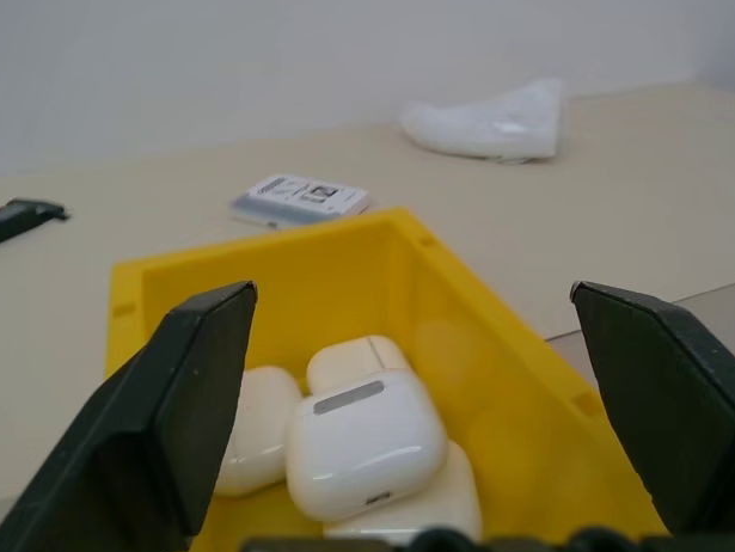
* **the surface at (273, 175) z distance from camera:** 44 centimeters
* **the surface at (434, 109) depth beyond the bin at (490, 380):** 33 centimeters
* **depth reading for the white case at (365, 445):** 15 centimeters
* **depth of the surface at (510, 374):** 14 centimeters
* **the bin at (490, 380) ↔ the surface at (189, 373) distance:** 10 centimeters
